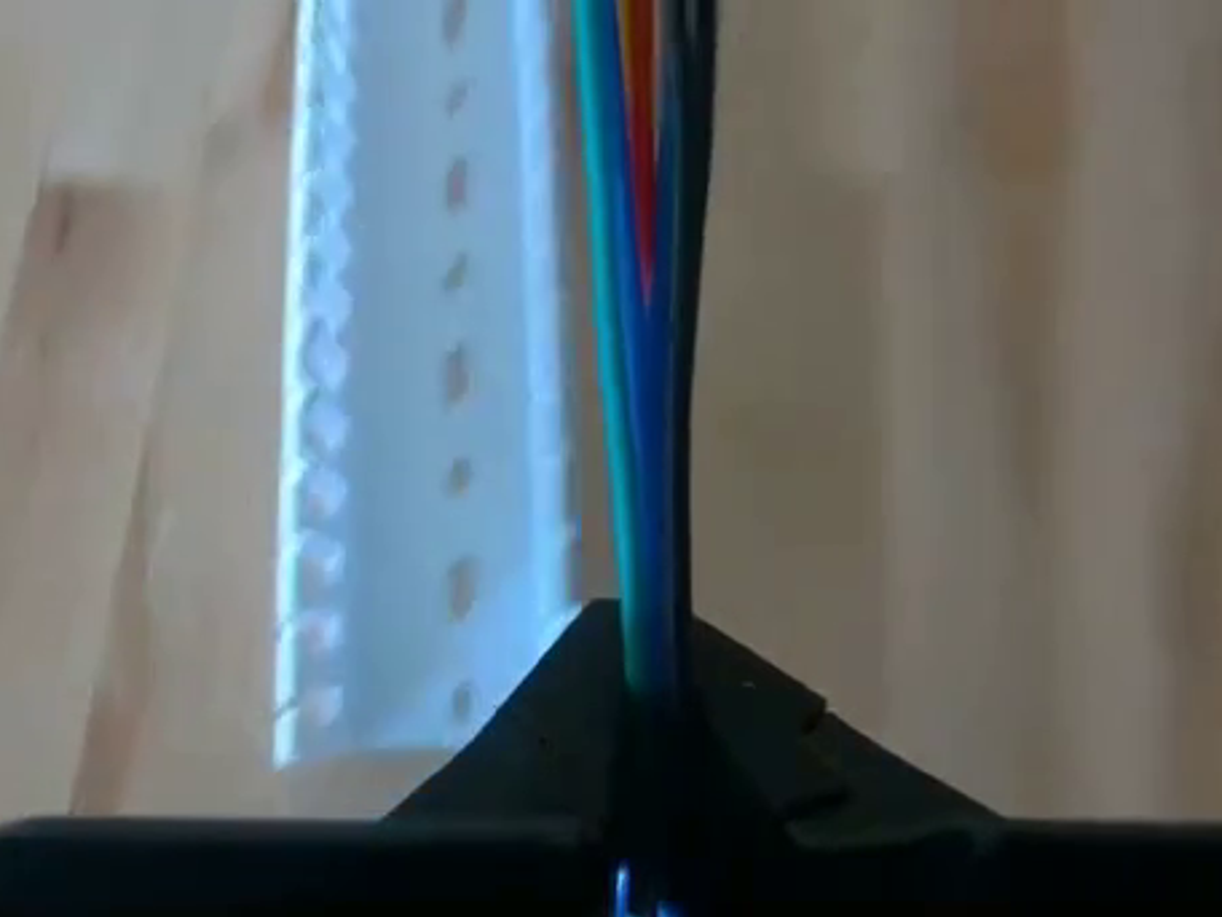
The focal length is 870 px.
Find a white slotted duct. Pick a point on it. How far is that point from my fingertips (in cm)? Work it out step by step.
Where the fingertips would meet: at (624, 641), depth ≈ 11.0 cm
White slotted duct: at (427, 526), depth ≈ 19.7 cm
Forward = object depth − fingertip depth = 19.7 − 11.0 = 8.7 cm
Right of the fingertips ≈ -3.7 cm
Down from the fingertips ≈ -1.1 cm
Straight-line distance = √(forward² + right² + down²) = √(8.7² + (-3.7)² + (-1.1)²) = 9.5 cm
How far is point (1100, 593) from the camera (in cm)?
18.8
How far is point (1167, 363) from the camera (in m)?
0.197
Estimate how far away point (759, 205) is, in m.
0.212
